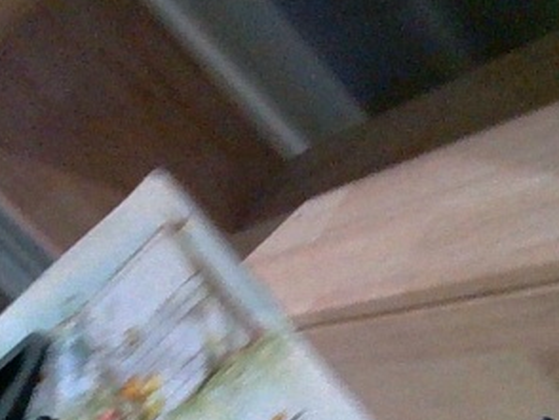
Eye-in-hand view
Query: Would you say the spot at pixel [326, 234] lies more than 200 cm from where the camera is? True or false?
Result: false
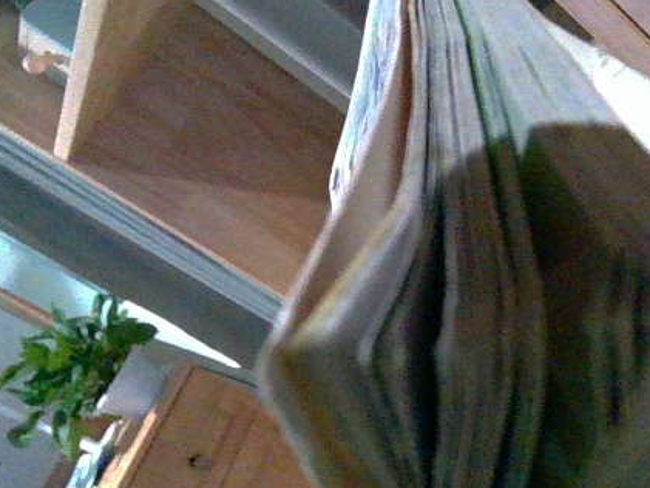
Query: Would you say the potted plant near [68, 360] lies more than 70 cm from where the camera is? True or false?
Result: true
